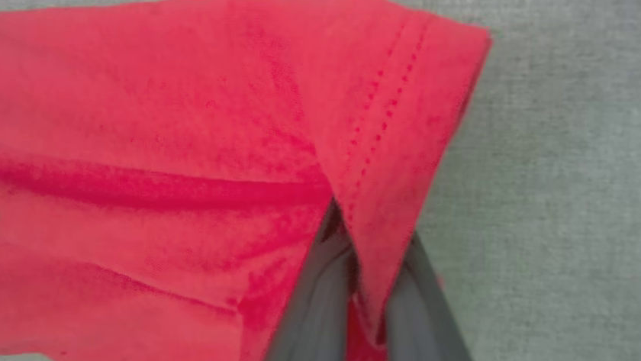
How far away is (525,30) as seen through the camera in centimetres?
10.8

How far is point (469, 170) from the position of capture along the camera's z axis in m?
0.117

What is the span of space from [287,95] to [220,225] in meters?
0.054

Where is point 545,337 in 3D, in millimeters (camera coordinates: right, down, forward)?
(74, 52, 117)

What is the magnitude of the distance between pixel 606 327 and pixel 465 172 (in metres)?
0.068

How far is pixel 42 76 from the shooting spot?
15.0 cm

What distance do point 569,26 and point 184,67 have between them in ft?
0.417

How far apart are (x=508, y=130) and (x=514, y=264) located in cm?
4.4

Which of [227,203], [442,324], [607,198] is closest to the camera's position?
[442,324]

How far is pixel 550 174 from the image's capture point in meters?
0.111

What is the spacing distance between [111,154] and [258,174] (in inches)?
2.30

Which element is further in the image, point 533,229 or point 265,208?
point 265,208

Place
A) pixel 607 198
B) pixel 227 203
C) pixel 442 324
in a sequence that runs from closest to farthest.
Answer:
pixel 442 324 → pixel 607 198 → pixel 227 203

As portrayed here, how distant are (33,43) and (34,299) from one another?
4.05 inches

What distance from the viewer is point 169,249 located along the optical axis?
0.475 feet

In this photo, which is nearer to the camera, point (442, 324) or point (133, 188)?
point (442, 324)

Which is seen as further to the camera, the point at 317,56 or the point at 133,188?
the point at 133,188

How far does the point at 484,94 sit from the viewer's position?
112 mm

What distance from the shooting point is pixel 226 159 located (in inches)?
5.33

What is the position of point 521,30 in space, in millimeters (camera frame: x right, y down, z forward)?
(62, -47, 108)

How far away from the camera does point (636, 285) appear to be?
108 millimetres

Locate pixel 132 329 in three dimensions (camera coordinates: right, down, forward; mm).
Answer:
(-73, 58, 156)

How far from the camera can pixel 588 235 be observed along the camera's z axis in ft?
0.361
